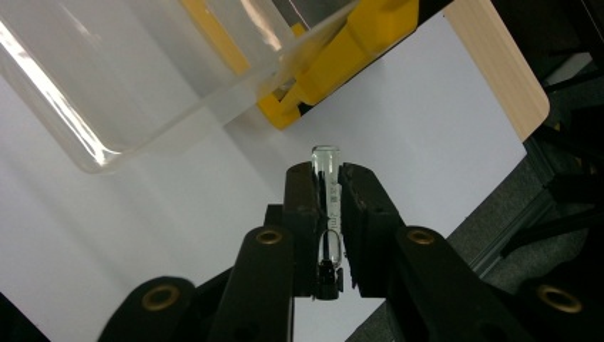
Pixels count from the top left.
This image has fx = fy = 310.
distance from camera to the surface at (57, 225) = 25.4 cm.
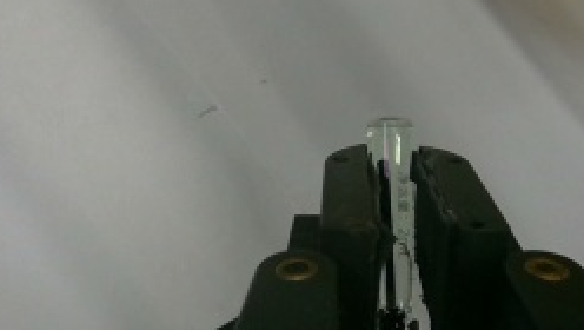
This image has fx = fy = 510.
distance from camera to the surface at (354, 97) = 16.5 cm.
